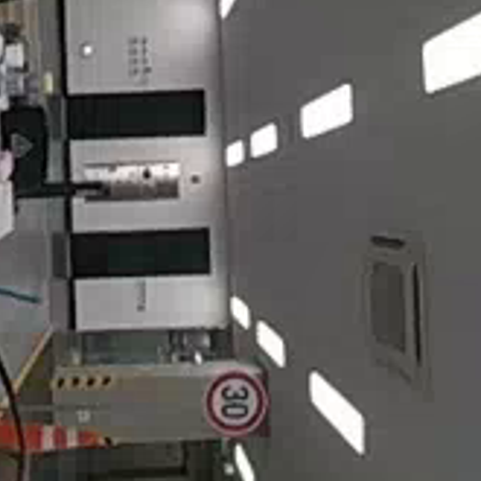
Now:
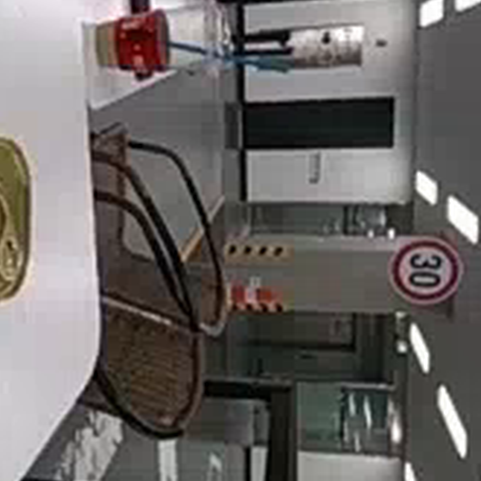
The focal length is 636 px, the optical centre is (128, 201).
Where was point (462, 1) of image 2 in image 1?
[256, 149]
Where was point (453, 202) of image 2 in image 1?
[262, 327]
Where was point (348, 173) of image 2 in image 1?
[171, 299]
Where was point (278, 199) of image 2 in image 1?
[106, 327]
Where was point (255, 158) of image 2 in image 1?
[83, 287]
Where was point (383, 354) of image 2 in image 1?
[213, 476]
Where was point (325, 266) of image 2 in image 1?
[150, 396]
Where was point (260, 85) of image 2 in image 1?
[87, 217]
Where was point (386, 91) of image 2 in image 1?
[201, 223]
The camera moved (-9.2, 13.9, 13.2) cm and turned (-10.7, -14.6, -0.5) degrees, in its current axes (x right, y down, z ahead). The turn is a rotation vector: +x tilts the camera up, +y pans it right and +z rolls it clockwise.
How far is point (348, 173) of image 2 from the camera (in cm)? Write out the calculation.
Same point in image 1: (171, 299)
Lens distortion: small
With the camera's turn undone = (171, 299) rotated by (10.7, 14.6, 0.5) degrees = (339, 182)
Disparity in x = 339 - 348 = -9 px, too small to triangulate
Depth ~ 935.3 cm
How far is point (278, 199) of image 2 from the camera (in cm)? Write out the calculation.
Same point in image 1: (106, 327)
Lens distortion: small
With the camera's turn undone = (106, 327) rotated by (10.7, 14.6, 0.5) degrees = (269, 208)
Disparity in x = 269 - 278 = -9 px, too small to triangulate
Depth ~ 973.8 cm
